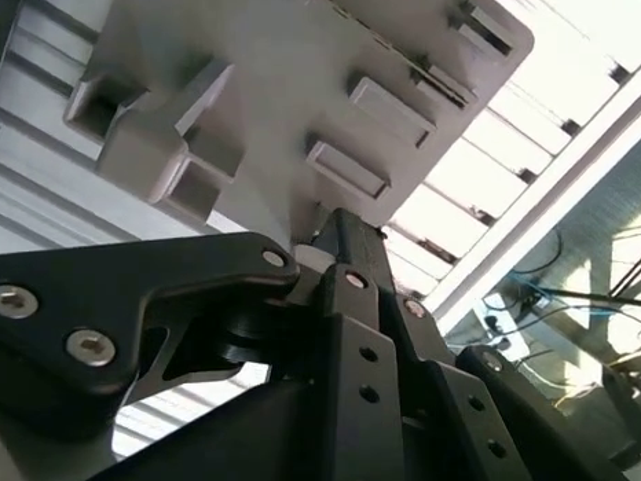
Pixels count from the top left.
<question>Tell me the distance between the camera and pixel (267, 271). In mm, please. Number only.</question>
<answer>111</answer>
<question>Estimate how far from the lens pixel (321, 246) is. In mm, please. Number only.</question>
<answer>162</answer>
<question>Depth to pixel (145, 54), please. In mm, please. Number only.</question>
<answer>334</answer>
<question>Give me the range from the camera to pixel (630, 195). In mm, please. Number only.</question>
<answer>1261</answer>
<question>distance camera pixel (600, 41)
In mm, please. Number only.</question>
<answer>329</answer>
<question>Pixel (522, 286) is how far from the camera? In mm, please. Number only.</question>
<answer>1382</answer>
<question>how far away is pixel (351, 109) from the camera in this shot
In mm, please. Number only.</question>
<answer>343</answer>
